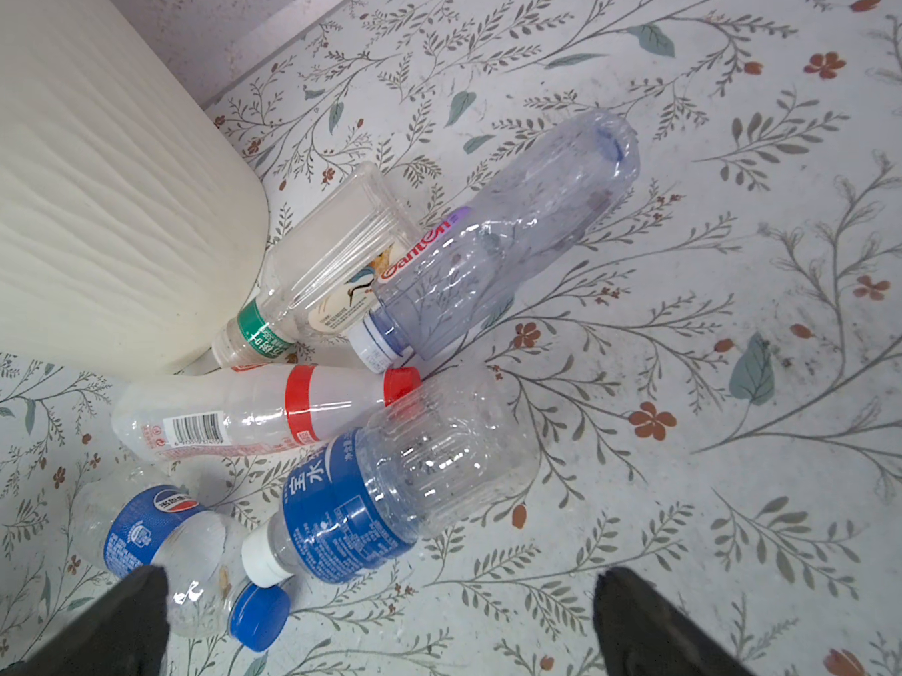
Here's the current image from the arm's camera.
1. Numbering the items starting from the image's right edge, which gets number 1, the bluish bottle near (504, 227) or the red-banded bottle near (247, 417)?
the bluish bottle
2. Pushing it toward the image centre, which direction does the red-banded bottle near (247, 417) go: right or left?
right
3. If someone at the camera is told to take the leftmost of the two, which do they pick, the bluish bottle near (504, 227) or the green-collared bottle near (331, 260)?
the green-collared bottle
